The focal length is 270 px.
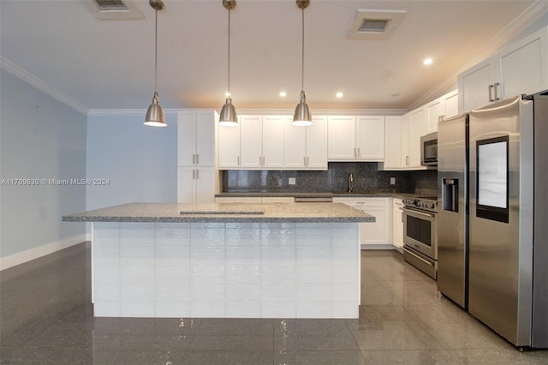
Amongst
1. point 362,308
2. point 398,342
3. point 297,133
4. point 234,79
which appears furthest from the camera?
point 297,133

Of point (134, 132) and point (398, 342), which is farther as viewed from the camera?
point (134, 132)

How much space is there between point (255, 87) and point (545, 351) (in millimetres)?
3947

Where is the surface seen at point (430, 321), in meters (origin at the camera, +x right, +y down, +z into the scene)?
(1.30, 1.16, 2.22)

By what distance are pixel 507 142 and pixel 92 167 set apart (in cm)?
595

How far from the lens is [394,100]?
449 cm

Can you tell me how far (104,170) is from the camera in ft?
16.4

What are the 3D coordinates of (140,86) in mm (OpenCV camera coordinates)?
(-1965, -1421, 3922)

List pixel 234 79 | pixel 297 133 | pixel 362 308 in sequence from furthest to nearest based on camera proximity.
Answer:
1. pixel 297 133
2. pixel 234 79
3. pixel 362 308

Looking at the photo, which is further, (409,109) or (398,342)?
(409,109)

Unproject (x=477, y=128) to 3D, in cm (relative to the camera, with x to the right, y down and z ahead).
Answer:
(167, -45, 219)

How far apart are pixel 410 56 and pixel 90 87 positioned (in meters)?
4.46

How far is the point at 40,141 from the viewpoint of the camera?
3.95 m

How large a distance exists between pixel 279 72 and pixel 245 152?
59.1 inches

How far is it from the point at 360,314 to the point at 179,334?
4.93 ft

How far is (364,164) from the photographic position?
493cm

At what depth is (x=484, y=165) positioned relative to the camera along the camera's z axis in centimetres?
211

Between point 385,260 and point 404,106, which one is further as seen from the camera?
point 404,106

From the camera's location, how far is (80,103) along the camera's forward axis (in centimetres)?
463

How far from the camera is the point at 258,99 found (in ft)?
14.6

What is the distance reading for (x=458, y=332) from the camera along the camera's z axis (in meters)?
2.05

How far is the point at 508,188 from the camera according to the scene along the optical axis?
1.87 metres

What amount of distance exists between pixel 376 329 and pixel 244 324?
104cm
